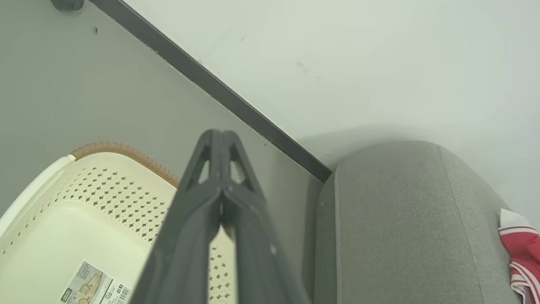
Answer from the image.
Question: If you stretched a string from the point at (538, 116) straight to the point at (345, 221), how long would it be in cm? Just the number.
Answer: 43.3

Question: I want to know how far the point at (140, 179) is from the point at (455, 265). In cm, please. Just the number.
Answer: 48.4

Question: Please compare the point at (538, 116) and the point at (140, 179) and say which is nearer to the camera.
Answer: point at (140, 179)

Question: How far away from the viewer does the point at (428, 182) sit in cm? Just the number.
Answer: 66.4

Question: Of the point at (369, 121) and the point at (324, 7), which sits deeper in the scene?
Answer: point at (369, 121)

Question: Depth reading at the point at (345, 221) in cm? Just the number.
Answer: 72.1

